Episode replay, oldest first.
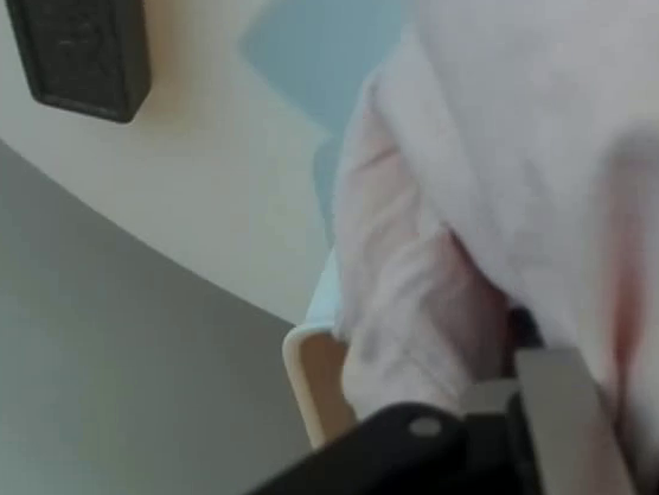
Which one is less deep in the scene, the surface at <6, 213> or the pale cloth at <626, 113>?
the pale cloth at <626, 113>

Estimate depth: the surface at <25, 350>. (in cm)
approximately 70.5 cm

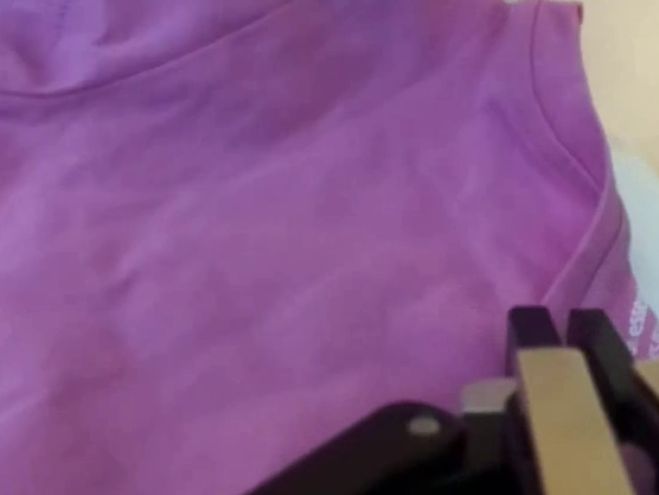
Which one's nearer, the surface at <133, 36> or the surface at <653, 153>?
the surface at <133, 36>

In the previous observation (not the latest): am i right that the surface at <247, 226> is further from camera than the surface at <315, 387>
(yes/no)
yes

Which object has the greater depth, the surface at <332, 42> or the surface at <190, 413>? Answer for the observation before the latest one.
the surface at <190, 413>

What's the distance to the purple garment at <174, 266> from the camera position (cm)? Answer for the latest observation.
approximately 20.5 cm

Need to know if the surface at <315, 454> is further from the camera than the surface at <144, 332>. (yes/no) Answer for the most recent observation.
no

